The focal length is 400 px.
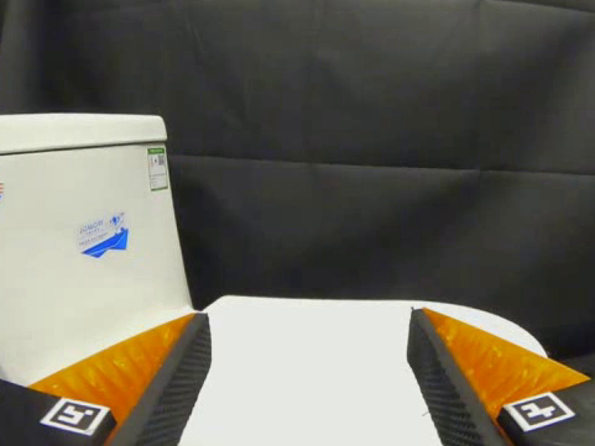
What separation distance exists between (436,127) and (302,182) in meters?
0.279

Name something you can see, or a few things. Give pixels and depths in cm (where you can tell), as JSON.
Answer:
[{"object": "small square black-and-white marker", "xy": [76, 416], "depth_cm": 7.2}, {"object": "white cistern", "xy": [48, 239], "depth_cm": 33.5}, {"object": "toilet lid", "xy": [308, 399]}]

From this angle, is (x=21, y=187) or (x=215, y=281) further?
(x=215, y=281)

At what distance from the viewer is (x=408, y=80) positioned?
2.226ft

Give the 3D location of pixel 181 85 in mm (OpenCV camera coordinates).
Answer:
(-242, -314, 761)

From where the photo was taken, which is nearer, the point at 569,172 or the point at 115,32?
the point at 569,172

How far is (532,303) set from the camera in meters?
0.753

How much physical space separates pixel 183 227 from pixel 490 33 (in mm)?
769

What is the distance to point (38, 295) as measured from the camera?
1.058 ft

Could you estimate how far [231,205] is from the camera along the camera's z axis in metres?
0.810

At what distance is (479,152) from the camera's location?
2.269 feet

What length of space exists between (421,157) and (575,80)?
37.1 centimetres

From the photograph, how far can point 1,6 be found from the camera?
735 millimetres

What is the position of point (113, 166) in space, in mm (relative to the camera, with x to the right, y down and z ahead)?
(-209, -66, 421)

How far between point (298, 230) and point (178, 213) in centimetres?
26.0

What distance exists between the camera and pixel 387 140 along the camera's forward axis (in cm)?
71.8

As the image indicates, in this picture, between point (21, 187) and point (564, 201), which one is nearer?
point (21, 187)

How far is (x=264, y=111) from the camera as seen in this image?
745mm
